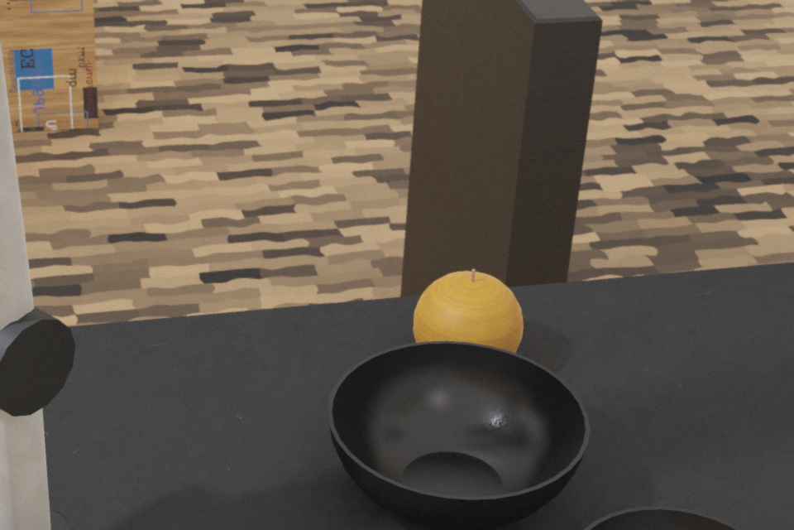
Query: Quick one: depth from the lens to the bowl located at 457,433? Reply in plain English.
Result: Around 110.6 cm.
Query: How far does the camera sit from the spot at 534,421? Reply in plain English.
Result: Roughly 109.0 cm.
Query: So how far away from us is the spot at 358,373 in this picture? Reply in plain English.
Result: 107.7 cm from the camera.
